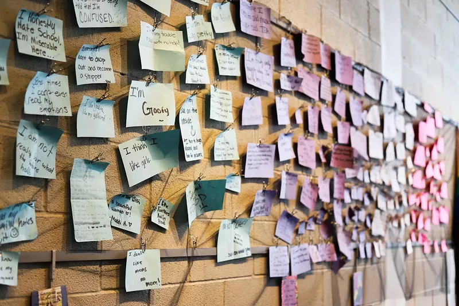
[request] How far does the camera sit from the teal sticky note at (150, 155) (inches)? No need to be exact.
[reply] 51 inches.
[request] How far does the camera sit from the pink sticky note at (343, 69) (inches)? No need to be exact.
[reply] 72 inches.
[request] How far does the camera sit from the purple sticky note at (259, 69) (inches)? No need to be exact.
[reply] 61 inches.
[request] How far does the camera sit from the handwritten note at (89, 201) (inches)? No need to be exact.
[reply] 48 inches.
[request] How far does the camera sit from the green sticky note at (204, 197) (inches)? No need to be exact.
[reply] 55 inches.
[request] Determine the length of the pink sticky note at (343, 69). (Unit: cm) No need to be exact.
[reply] 8 centimeters.
